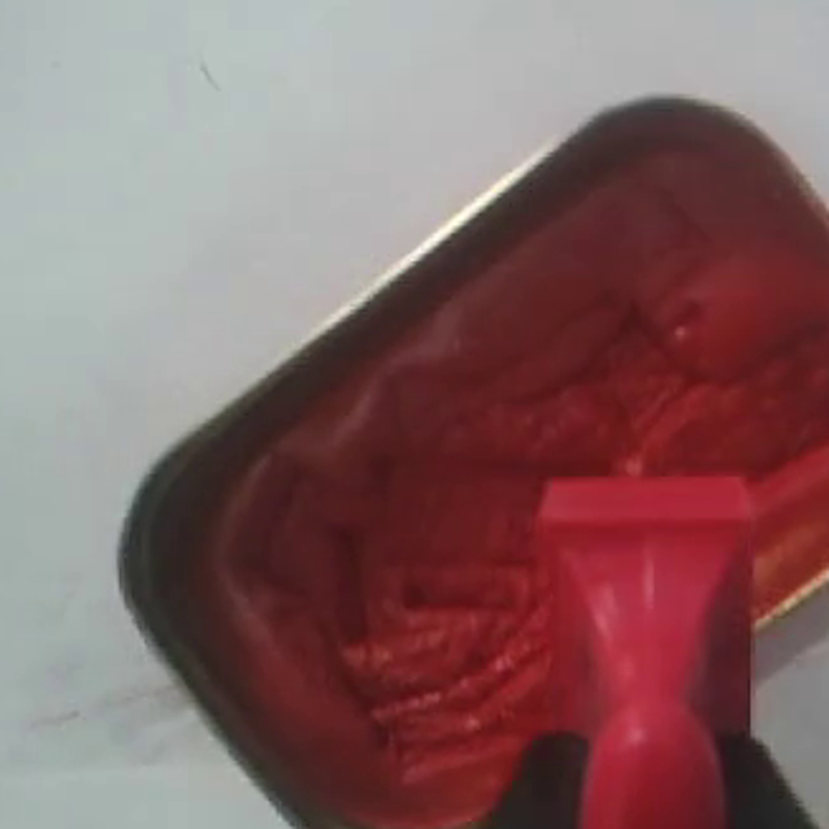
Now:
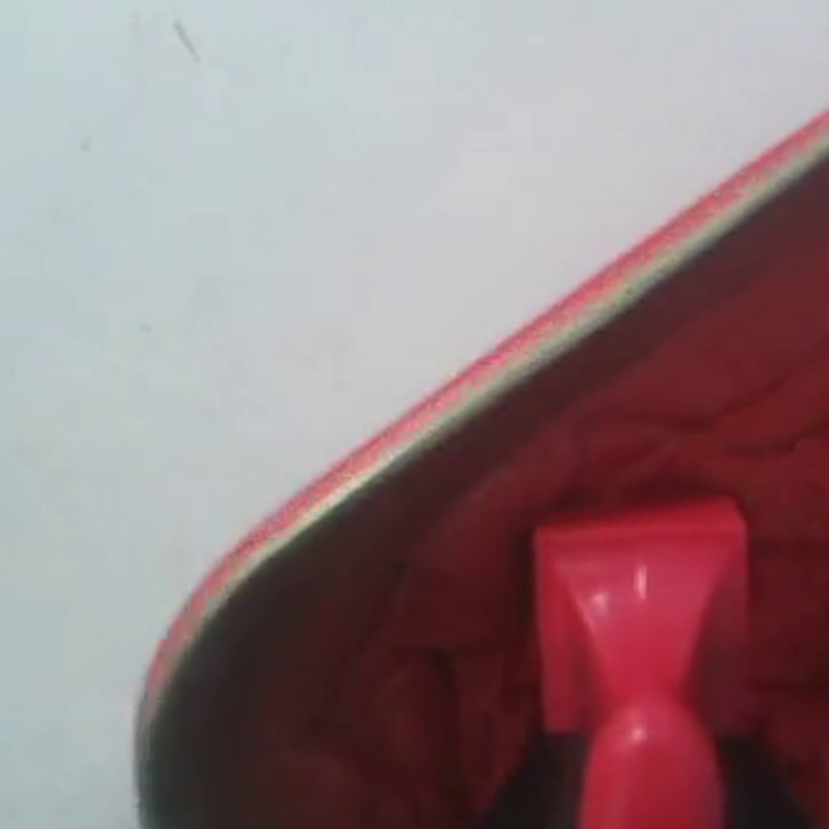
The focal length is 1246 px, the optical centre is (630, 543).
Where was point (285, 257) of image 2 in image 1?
[287, 235]
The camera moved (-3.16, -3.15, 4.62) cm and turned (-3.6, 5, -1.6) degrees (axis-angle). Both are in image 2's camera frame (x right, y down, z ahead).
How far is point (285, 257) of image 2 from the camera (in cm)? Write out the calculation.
Match in image 1: (287, 235)
Lens distortion: small
Corrected for the turn = (287, 235) rotated by (3.6, -5, 1.6) degrees = (170, 129)
Parallax in y = 129 - 257 = -128 px
Pixels from centre = 129 - 543 = -414 px
Depth = (focal length · move down - pixels from centre · move ahead) / parallax = (1246 · (-3.15) - (-414) · 4.62) / (-128) = (-3924.9 - (-1912.68)) / (-128) = -2012.22 / (-128) = 15.7 cm
